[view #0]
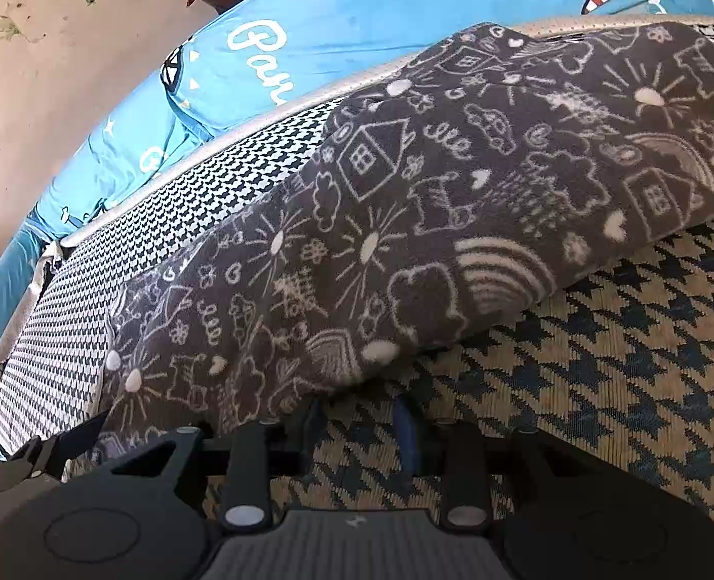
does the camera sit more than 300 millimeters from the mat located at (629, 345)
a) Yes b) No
b
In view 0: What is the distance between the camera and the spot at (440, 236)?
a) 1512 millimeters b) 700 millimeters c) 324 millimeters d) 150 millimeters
d
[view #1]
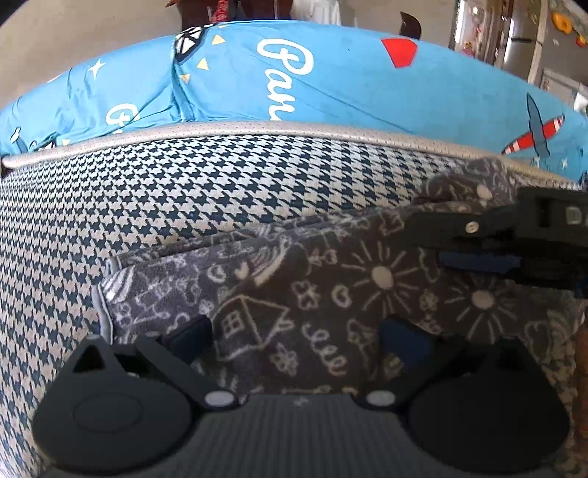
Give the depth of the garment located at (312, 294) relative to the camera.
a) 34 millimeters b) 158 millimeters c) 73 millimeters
b
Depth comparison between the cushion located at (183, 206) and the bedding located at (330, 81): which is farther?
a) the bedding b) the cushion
a
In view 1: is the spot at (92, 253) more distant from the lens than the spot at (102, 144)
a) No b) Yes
a
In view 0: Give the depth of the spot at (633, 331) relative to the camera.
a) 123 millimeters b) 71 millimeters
a
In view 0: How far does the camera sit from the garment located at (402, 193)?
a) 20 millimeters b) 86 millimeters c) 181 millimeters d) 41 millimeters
c
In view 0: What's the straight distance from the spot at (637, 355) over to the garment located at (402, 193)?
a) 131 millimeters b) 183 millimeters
a
